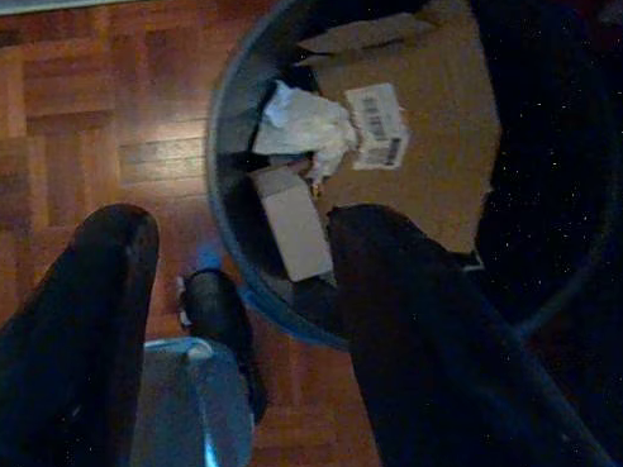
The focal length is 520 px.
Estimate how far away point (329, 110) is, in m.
0.475
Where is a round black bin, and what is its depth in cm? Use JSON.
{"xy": [528, 215], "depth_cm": 41.3}
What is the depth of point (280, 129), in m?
0.483
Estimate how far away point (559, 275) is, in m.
0.363
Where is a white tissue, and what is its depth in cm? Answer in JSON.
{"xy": [300, 122], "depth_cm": 47.8}
